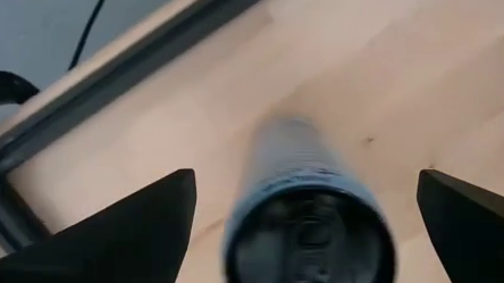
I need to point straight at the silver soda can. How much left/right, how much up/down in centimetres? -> 0.2 cm to the left, 2.3 cm down
